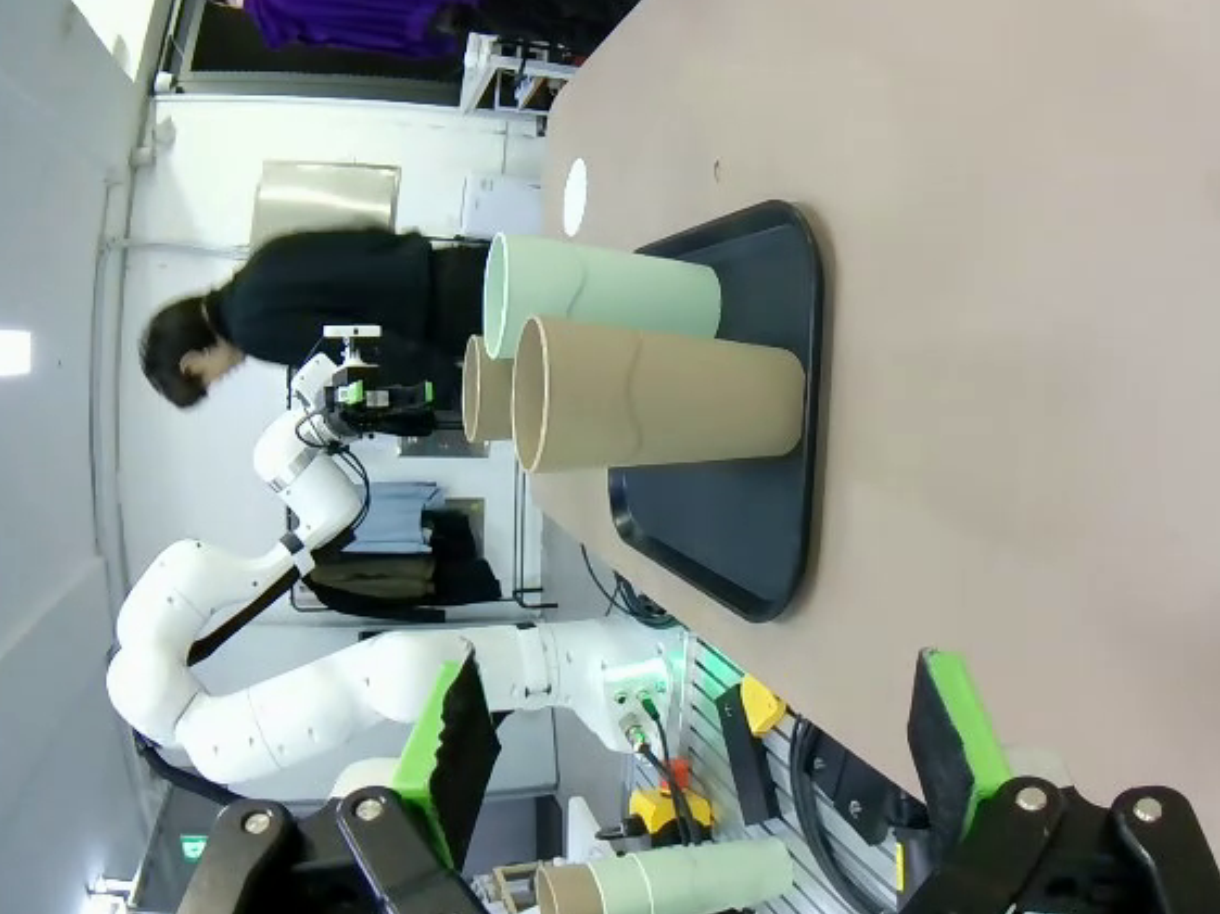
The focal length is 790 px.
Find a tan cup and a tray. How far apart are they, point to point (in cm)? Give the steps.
Tan cup: at (604, 396), depth ~ 39.1 cm
Tray: at (726, 522), depth ~ 54.6 cm
Offset in the image plane ~ 10.1 cm
Depth offset = 54.6 - 39.1 = 15.5 cm
Straight-line distance = sqrt(offset in the image plane**2 + depth offset**2) = sqrt(10.1**2 + 15.5**2) = 18.5 cm
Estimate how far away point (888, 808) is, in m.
0.582
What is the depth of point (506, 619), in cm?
431.4
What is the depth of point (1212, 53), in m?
0.207
